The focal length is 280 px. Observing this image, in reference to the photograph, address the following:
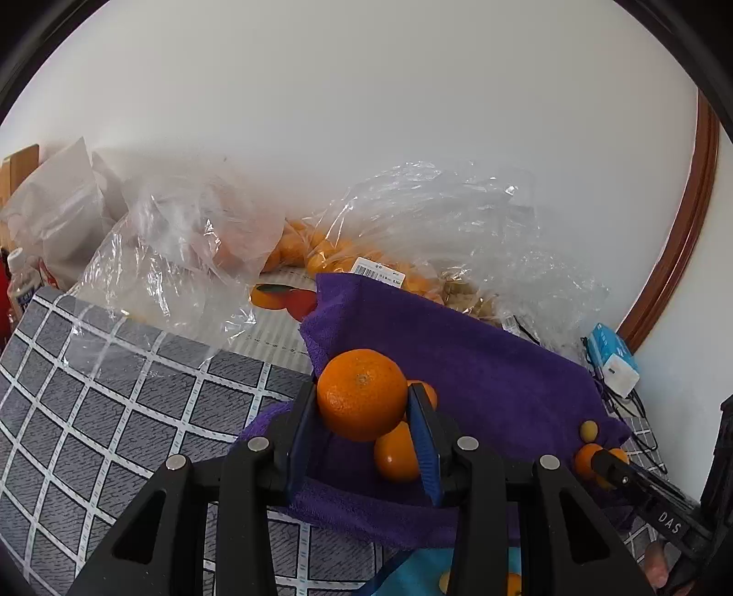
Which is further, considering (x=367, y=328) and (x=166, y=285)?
(x=367, y=328)

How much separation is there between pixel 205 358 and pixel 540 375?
340mm

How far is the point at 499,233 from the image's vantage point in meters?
0.337

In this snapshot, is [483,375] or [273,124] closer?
[483,375]

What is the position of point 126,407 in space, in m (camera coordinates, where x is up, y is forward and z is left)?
(-0.057, 0.128, 0.151)

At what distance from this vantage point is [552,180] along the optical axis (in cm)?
31.6

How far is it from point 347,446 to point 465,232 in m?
0.291

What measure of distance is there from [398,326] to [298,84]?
12.99 inches

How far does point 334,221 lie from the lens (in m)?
0.308

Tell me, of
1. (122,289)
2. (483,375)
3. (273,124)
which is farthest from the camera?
(273,124)

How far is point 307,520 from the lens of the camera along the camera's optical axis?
0.121 metres

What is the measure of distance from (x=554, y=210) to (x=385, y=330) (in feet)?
1.128

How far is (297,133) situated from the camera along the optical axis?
0.303 metres

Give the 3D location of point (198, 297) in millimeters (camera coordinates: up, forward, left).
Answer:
(17, 195, 129)

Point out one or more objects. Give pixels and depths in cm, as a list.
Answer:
- mandarin [362,394]: 10.3 cm

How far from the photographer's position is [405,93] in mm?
271

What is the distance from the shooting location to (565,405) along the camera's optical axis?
26.2cm

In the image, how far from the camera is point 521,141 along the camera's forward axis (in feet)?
0.956
